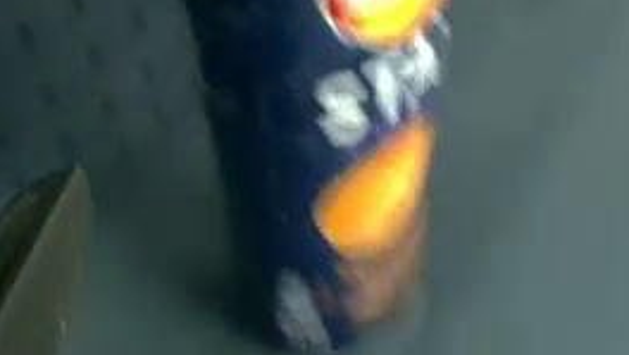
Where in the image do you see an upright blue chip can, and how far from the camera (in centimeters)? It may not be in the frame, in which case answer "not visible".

(337, 72), 17.7 centimeters

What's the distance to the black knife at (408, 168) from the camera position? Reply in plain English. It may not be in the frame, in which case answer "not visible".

not visible

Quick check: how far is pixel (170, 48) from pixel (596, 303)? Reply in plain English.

The Euclidean distance from pixel (170, 48) to pixel (596, 303) measures 20.3 centimeters.

